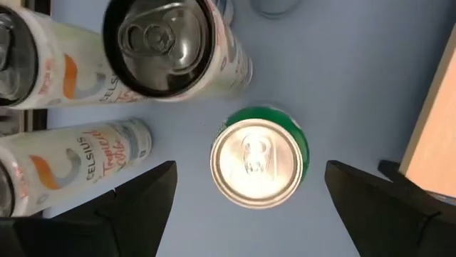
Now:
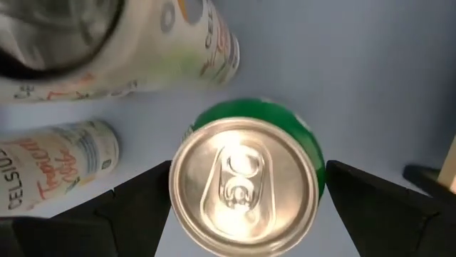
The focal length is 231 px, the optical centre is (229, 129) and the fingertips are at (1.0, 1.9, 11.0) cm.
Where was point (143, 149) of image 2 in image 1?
[170, 143]
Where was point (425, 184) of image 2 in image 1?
[391, 174]
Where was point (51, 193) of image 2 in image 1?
[108, 172]
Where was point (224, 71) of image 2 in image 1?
[242, 84]
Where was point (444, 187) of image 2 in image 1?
[402, 175]
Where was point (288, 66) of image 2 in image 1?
[290, 80]
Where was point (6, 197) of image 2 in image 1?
[86, 171]
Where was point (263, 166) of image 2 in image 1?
[270, 149]
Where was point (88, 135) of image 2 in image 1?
[131, 130]
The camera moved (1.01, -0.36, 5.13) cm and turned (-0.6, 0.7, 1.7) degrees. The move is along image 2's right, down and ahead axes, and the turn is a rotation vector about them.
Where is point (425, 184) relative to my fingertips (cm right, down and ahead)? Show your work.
Same point in image 1: (391, 174)
Lens distortion: small
With the camera's turn undone = (391, 174) rotated by (0.6, -0.7, -1.7) degrees = (388, 166)
Disparity in x = 388 - 425 = -37 px
Pixels from centre = 388 - 229 = 159 px
Depth = (focal length · move right - pixels from centre · move ahead) / disparity = (231 · 1.01 - 159 · 5.13) / (-37) = (233.31 - 815.67) / (-37) = -582.36 / (-37) = 15.7 cm
Right of the camera = (x - centre x) · depth / focal length = (425 - 229) · 15.7 / 231 = 13.3 cm
Down from the camera = (y - centre y) · depth / focal length = (184 - 129) · 15.7 / 231 = 3.7 cm
From the fingertips = (right, down, depth) - fingertips = (13.3, 3.7, 15.7) - (1.0, 1.9, 11.0) = (12.3, 1.8, 4.7) cm
Between the fingers? no
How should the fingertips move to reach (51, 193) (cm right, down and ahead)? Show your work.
Same point in image 1: (108, 172)
Lens distortion: small
With the camera's turn undone = (108, 172) rotated by (0.6, -0.7, -1.7) degrees = (106, 173)
Disparity in x = 106 - 51 = 55 px
Pixels from centre = 106 - 229 = -123 px
Depth = (focal length · move right - pixels from centre · move ahead) / disparity = (231 · 1.01 - (-123) · 5.13) / 55 = (233.31 - (-630.99)) / 55 = 864.3 / 55 = 15.7 cm
Right of the camera ≈ -12.3 cm
Down from the camera ≈ 4.4 cm
From the fingertips = (right, down, depth) - fingertips = (-12.3, 4.4, 15.7) - (1.0, 1.9, 11.0) = (-13.3, 2.5, 4.7) cm
Between the fingers? no
